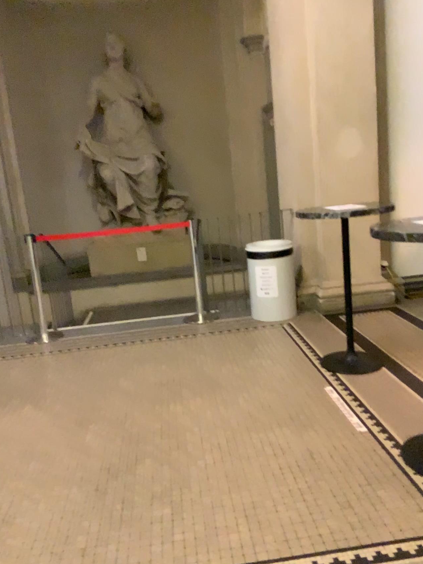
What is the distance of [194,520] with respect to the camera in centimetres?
221

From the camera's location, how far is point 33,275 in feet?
16.2

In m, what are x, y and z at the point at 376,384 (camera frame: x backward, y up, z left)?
(-3.35, -0.66, -1.05)

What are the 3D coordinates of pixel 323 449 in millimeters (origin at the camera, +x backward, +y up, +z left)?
(-2674, -851, -573)

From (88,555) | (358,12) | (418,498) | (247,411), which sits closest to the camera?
(88,555)

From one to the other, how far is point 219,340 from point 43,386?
5.00ft

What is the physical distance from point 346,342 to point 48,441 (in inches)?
85.5

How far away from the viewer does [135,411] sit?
3.32 metres

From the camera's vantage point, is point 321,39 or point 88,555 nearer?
point 88,555

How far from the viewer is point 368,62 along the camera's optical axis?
4.66m

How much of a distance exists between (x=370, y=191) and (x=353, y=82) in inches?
39.6

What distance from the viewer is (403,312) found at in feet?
15.7

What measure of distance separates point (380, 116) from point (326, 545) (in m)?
4.01

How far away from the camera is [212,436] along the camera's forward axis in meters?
2.91

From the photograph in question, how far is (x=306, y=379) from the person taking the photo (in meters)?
3.56

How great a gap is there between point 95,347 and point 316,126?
2852 mm

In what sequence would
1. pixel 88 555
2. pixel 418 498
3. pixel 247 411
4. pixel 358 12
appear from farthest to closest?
pixel 358 12
pixel 247 411
pixel 418 498
pixel 88 555

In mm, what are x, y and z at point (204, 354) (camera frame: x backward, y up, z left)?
(-4252, -591, 54)

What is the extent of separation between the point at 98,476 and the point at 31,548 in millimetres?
512

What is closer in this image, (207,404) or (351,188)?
(207,404)

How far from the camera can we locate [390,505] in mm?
2181

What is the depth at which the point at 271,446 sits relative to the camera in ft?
9.01
